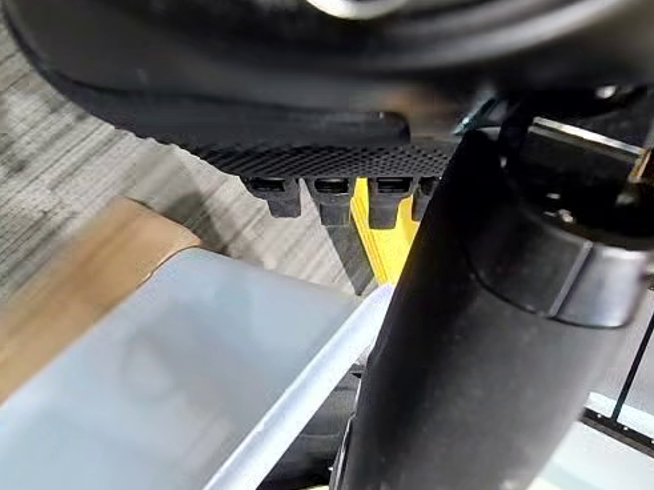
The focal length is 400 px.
* **farther object (the spot at 320,386 | the spot at 342,81):** the spot at 320,386
* **range to the spot at 200,212:** 73.0 centimetres
* **the spot at 504,290 distance to camera:** 5.6 centimetres
